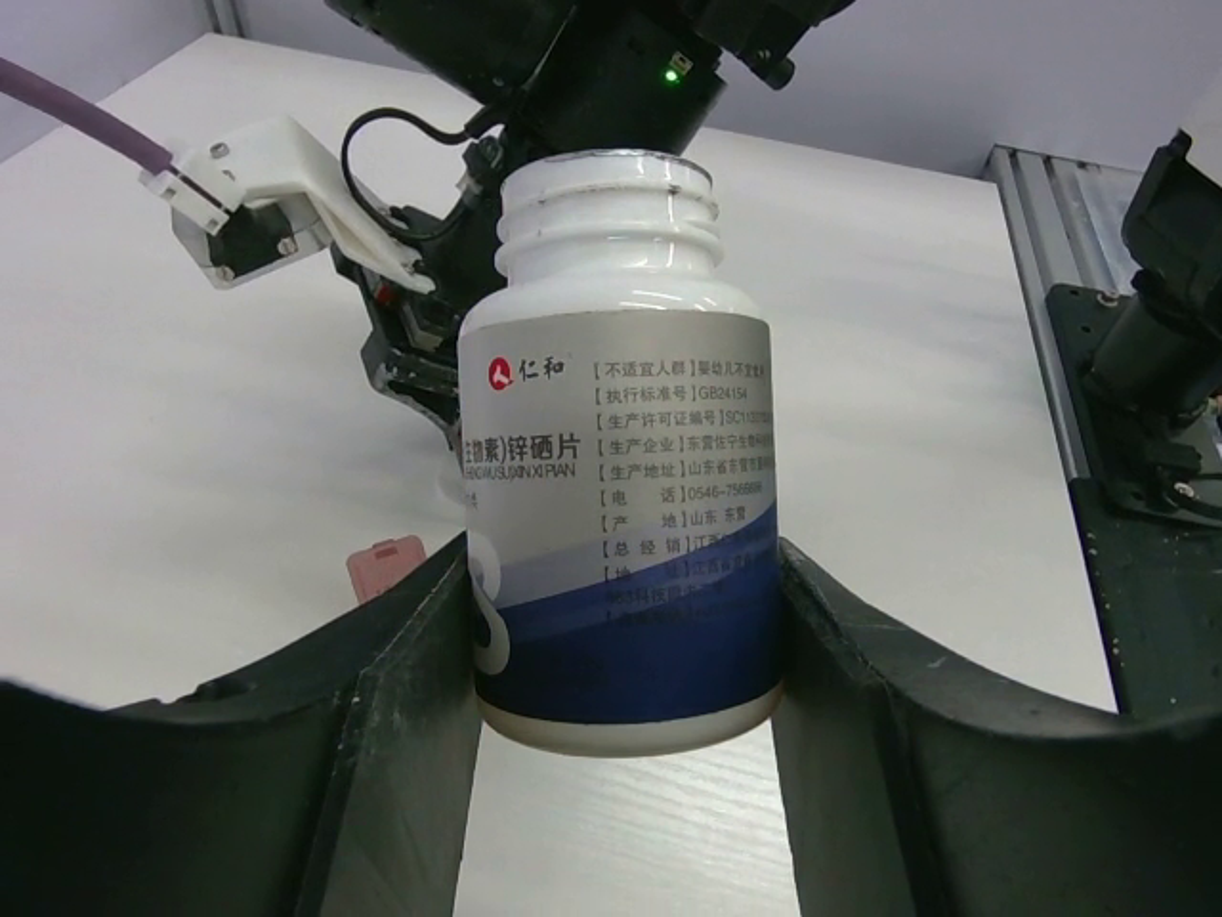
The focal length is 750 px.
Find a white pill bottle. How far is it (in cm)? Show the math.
Position in the image: (617, 373)
Opposite edges: (606, 151), (629, 754)
Size in pixels = √((629 - 606)² + (754 - 151)²) = 603 px
True size ≈ 8.3 cm
Depth = focal length · true size / size in pixels = 750 · 8.3 / 603 = 10.3 cm
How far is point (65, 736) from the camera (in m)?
0.04
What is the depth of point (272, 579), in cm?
32.2
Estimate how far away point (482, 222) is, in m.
0.26
